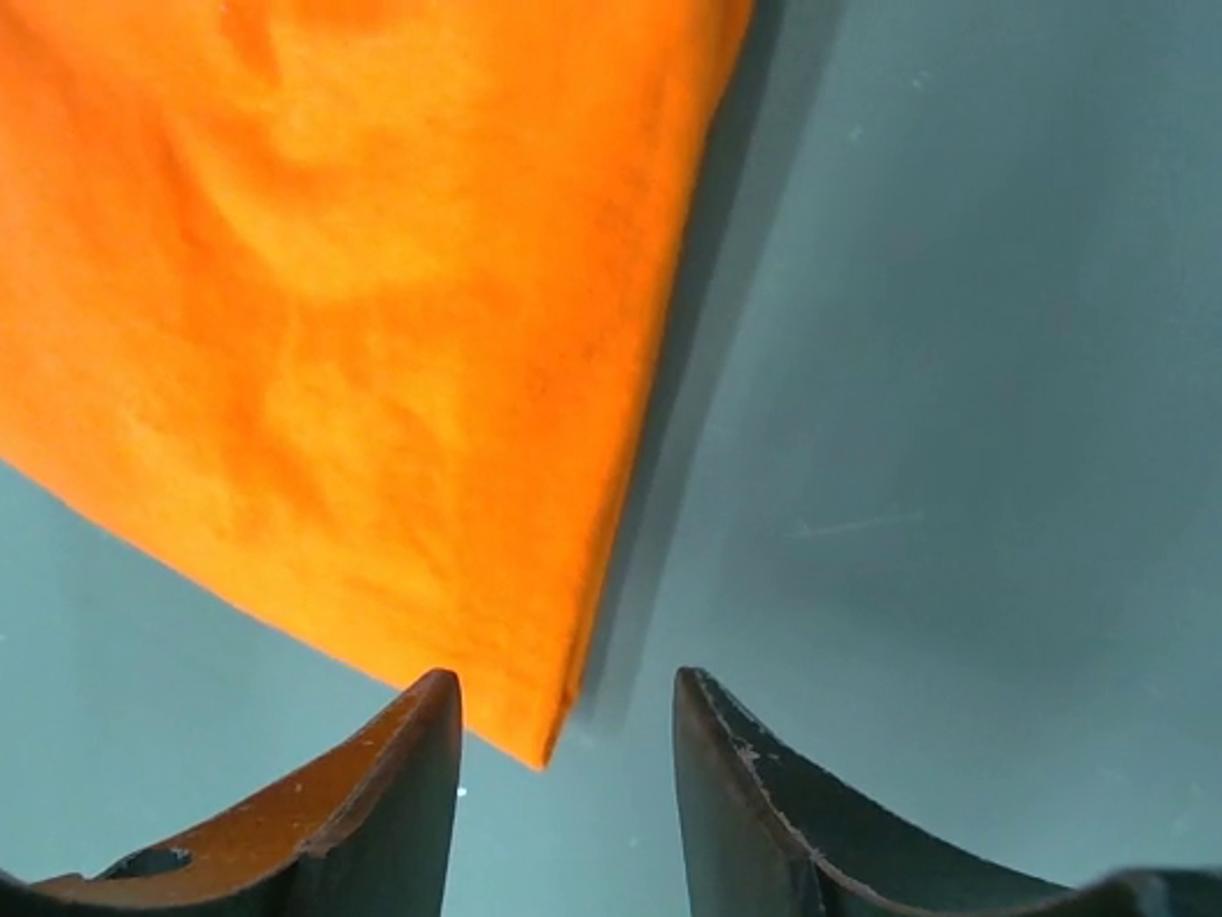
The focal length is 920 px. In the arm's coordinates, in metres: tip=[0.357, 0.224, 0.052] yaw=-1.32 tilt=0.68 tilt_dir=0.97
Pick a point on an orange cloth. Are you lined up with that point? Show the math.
Orange cloth: pixel (299, 278)
Spot straight below the gripper: (655, 609)
Offset right in the image ≈ -0.067 m
Offset up in the image ≈ 0.061 m
Image right, in the arm's axes = (cos(yaw), sin(yaw)) = (cos(-1.32), sin(-1.32)) = (0.248, -0.969)
Image up, in the arm's axes = (-sin(yaw), cos(yaw)) = (0.969, 0.248)
Move = offset right · image right + offset up · image up = -0.067 · (0.248, -0.969) + 0.061 · (0.969, 0.248) = (0.042, 0.080) m
Goal = tip + move = (0.357, 0.224) + (0.042, 0.080) = (0.399, 0.304) m
Length of the move = √(0.042² + 0.080²) = 0.090 m
Lined up (within 0.02 m)? 0.090 ≥ 0.02, so no
